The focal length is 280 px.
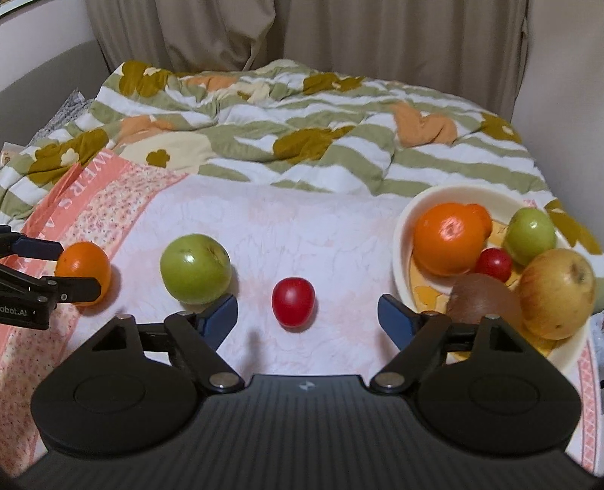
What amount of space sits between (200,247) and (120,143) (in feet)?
2.530

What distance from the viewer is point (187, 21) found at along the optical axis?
3.053ft

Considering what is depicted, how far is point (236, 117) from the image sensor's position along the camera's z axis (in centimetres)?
76.8

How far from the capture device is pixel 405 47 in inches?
39.06

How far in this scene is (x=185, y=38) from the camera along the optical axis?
997 millimetres

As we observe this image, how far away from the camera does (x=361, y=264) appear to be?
225mm

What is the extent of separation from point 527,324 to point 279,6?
1318mm

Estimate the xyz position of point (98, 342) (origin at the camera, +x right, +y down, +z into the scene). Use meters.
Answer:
(-0.064, 0.034, 0.064)

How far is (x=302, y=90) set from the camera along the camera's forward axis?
0.922m

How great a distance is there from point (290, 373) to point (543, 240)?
0.229 metres

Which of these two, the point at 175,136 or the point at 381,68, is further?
the point at 381,68

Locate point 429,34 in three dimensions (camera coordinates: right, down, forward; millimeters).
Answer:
(543, -862, 918)

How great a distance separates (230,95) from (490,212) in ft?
2.641

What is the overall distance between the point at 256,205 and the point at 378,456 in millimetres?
255

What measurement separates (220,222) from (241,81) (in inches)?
35.36

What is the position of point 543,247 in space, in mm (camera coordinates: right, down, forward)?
(203, 14, 177)

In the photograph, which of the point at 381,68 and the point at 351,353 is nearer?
the point at 351,353

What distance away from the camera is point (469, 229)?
0.601ft

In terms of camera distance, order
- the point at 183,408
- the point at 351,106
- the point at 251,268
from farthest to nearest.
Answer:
the point at 351,106, the point at 251,268, the point at 183,408

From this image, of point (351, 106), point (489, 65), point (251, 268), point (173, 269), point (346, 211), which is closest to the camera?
point (173, 269)

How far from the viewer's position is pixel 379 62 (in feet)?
3.580

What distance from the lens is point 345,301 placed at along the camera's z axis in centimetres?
20.4
